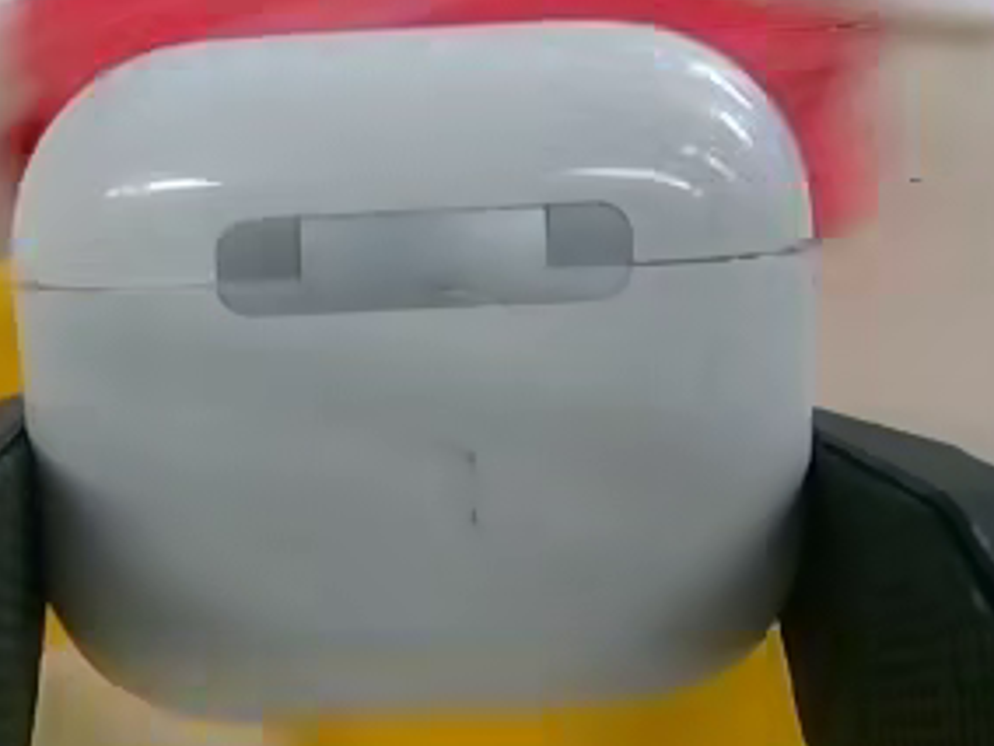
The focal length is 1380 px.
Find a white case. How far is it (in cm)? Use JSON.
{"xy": [414, 323], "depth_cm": 8.3}
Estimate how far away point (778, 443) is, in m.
0.086
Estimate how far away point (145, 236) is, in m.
0.083
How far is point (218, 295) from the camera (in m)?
0.083
